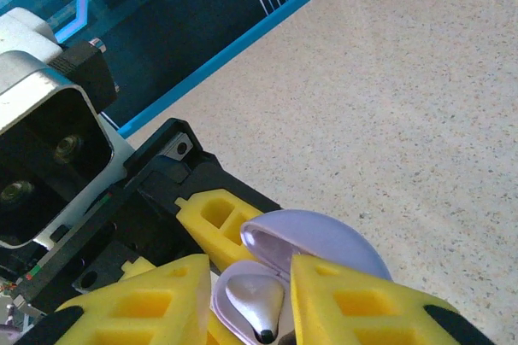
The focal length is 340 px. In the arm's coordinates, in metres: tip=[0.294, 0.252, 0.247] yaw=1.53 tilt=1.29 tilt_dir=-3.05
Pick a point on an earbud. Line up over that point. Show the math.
Earbud: pixel (256, 295)
Spot straight below the gripper: (259, 279)
Error right in the image ≈ -0.001 m
Error up in the image ≈ -0.004 m
Image right, in the arm's axes = (cos(yaw), sin(yaw)) = (cos(1.53), sin(1.53)) = (0.041, 0.999)
Image up, in the arm's axes = (-sin(yaw), cos(yaw)) = (-0.999, 0.041)
Move = error right · image right + error up · image up = -0.001 · (0.041, 0.999) + (-0.004) · (-0.999, 0.041) = (0.004, -0.001) m
Goal = tip + move = (0.294, 0.252) + (0.004, -0.001) = (0.298, 0.251) m
Distance to move = √(0.004² + (-0.001)²) = 0.004 m
Lined up before moving (within 0.02 m)? 0.004 < 0.02, so yes
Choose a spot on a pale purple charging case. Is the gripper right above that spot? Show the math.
Pale purple charging case: pixel (277, 235)
Spot straight below the gripper: (259, 279)
Error right in the image ≈ 0.010 m
Error up in the image ≈ 0.006 m
Image right, in the arm's axes = (cos(yaw), sin(yaw)) = (cos(1.53), sin(1.53)) = (0.041, 0.999)
Image up, in the arm's axes = (-sin(yaw), cos(yaw)) = (-0.999, 0.041)
Move = error right · image right + error up · image up = 0.010 · (0.041, 0.999) + 0.006 · (-0.999, 0.041) = (-0.006, 0.010) m
Goal = tip + move = (0.294, 0.252) + (-0.006, 0.010) = (0.288, 0.262) m
Distance to move = √((-0.006)² + 0.010²) = 0.012 m
Lined up (within 0.02 m)? 0.012 < 0.02, so yes
